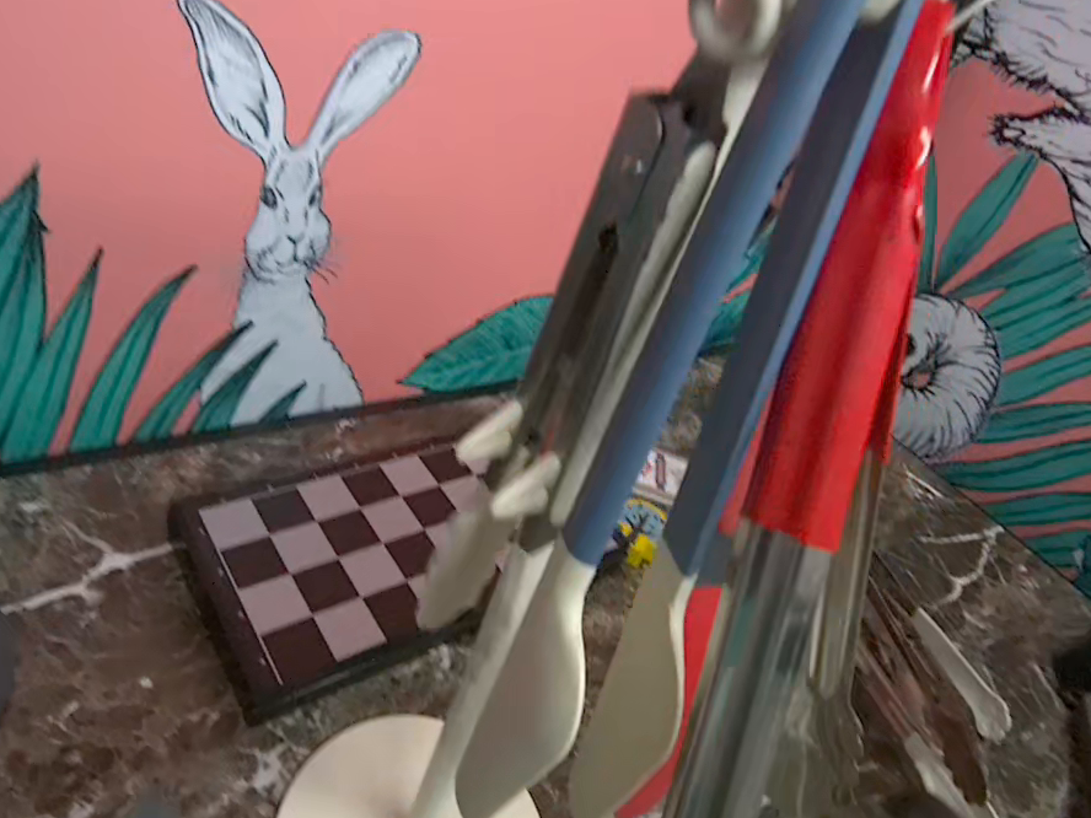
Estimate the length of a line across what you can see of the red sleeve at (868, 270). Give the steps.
Actual size ≈ 2.1 cm
Edge pixels: (827, 255), (914, 288)
Size in pixels = √((914 − 827)² + (288 − 255)²) = 93 px
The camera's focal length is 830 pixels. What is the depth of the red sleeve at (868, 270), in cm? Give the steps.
Distance = focal length × actual size ÷ size in pixels = 830 × 2.1 ÷ 93 = 18.7 cm
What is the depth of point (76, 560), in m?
0.50
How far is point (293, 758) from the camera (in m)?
0.44
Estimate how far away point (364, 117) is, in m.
0.59
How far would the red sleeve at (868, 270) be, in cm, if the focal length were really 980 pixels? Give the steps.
Distance = focal length × actual size ÷ size in pixels = 980 × 2.1 ÷ 93 = 22.1 cm
